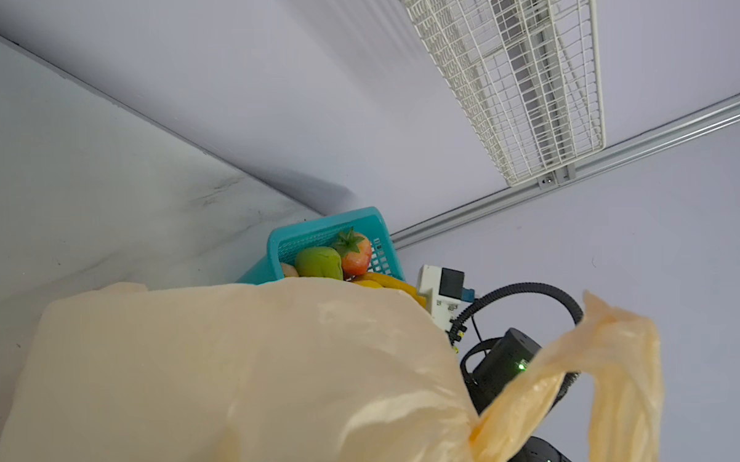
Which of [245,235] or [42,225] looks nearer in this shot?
[42,225]

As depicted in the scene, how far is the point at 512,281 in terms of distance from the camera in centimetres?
85.4

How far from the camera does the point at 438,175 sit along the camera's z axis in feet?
2.538

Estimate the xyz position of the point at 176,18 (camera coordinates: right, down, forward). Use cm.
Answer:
(-18.2, -18.4, 38.5)

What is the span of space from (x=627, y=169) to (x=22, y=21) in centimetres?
89.0

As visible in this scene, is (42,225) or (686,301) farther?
(686,301)

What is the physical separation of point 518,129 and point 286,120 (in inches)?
13.96

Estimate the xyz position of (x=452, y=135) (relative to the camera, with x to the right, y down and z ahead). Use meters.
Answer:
(0.119, -0.133, 0.673)

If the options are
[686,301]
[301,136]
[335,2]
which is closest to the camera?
[335,2]

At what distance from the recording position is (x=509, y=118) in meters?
0.639

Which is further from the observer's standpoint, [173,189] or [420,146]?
[420,146]

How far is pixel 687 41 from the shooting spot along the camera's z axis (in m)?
0.599

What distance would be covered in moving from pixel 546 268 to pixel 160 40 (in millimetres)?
729

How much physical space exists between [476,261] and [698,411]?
406mm

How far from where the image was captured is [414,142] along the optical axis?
666mm

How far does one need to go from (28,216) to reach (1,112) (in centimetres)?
8.4

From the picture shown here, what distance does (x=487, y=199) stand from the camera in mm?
895

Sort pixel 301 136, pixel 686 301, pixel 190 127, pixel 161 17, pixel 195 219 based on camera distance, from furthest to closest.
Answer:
pixel 686 301 → pixel 301 136 → pixel 190 127 → pixel 195 219 → pixel 161 17

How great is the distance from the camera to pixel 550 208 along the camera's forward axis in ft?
2.810

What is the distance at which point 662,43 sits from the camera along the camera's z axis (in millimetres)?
590

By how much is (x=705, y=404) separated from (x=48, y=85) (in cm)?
94.6

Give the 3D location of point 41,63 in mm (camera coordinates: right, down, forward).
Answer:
(-302, -144, 359)

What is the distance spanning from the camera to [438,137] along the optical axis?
0.668 metres
